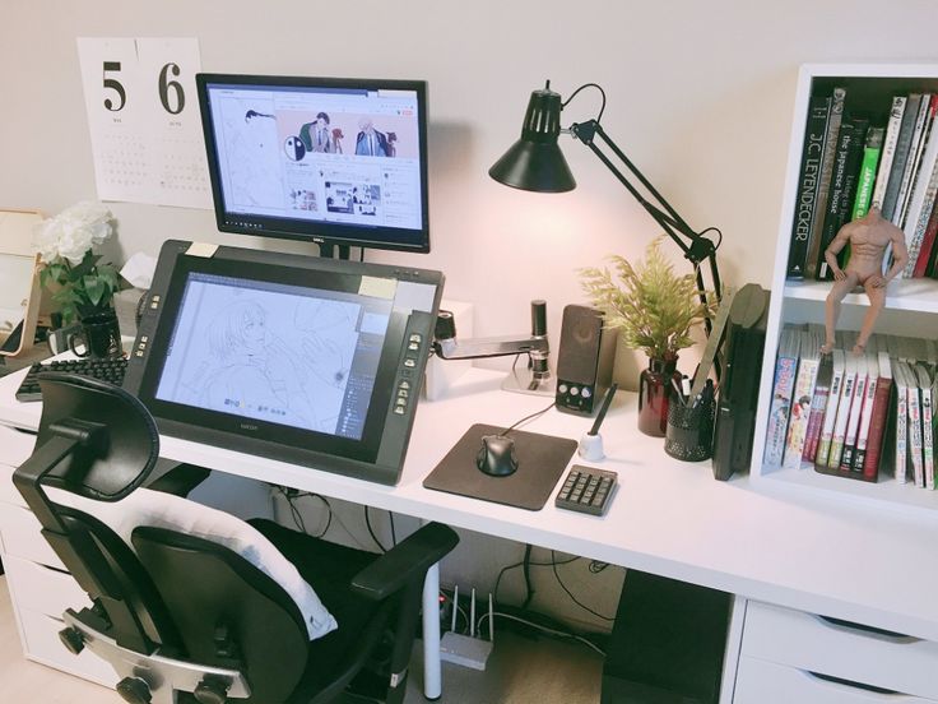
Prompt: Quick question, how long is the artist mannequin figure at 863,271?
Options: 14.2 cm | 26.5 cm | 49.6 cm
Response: 26.5 cm

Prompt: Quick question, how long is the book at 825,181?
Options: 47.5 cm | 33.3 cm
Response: 33.3 cm

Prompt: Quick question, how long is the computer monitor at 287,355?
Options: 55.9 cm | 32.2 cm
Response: 55.9 cm

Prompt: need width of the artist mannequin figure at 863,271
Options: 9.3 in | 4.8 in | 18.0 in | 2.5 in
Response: 4.8 in

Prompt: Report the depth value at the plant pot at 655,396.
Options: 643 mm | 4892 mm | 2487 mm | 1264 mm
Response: 2487 mm

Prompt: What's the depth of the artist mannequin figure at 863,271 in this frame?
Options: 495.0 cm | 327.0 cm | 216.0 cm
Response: 216.0 cm

